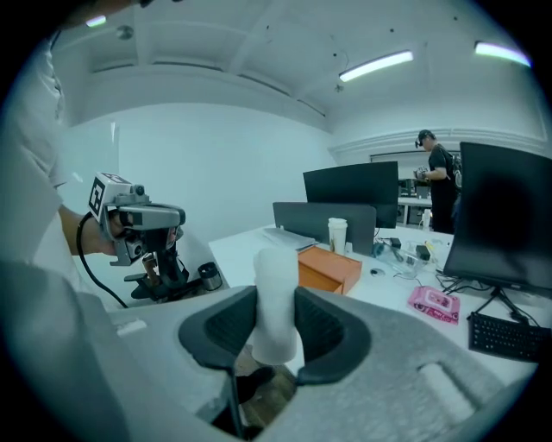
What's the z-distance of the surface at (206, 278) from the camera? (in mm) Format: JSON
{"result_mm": 1460}
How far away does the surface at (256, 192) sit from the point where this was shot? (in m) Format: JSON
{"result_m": 1.98}
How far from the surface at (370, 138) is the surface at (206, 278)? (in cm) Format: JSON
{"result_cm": 399}
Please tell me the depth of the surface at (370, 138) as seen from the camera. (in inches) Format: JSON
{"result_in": 87}
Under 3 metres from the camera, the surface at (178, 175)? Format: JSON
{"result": true}
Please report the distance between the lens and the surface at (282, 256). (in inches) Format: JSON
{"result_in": 4}
